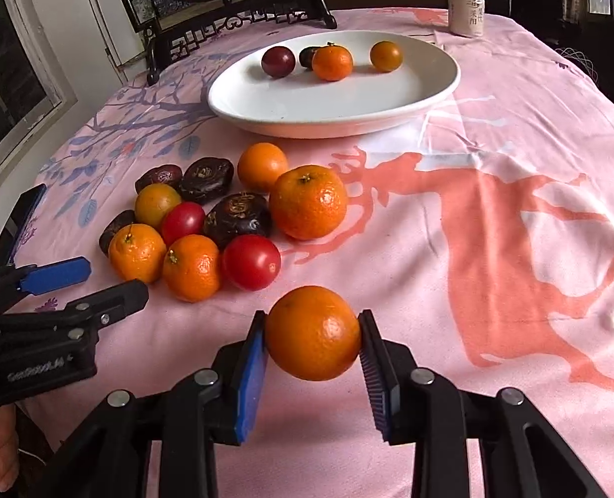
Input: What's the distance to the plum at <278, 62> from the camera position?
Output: In this image, the depth of the plum at <278, 62> is roughly 30.4 cm.
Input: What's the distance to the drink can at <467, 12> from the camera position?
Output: In this image, the depth of the drink can at <467, 12> is roughly 33.4 cm.
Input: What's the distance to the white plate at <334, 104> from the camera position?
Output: In this image, the depth of the white plate at <334, 104> is roughly 26.5 cm.
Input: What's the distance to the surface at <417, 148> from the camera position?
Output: In this image, the depth of the surface at <417, 148> is roughly 21.5 cm.
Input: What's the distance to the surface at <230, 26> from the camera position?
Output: In this image, the depth of the surface at <230, 26> is roughly 50.3 cm.
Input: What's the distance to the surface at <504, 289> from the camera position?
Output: In this image, the depth of the surface at <504, 289> is roughly 13.7 cm.
